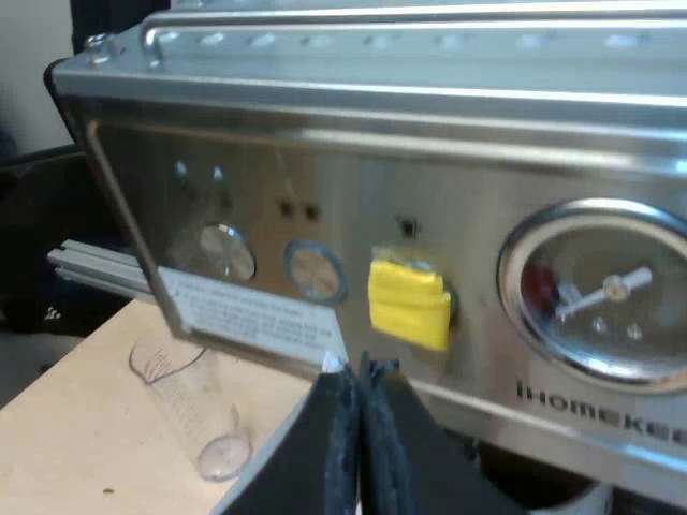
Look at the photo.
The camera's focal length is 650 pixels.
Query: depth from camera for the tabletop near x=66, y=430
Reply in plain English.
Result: Close to 544 millimetres.
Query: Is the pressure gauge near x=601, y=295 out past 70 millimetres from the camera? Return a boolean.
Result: true
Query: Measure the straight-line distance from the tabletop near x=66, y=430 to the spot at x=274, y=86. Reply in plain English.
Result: Best guess: 476 millimetres.
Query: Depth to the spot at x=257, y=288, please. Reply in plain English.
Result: It's roughly 191 millimetres from the lens.
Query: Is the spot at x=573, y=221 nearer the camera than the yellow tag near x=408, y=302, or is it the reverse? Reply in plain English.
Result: the spot at x=573, y=221
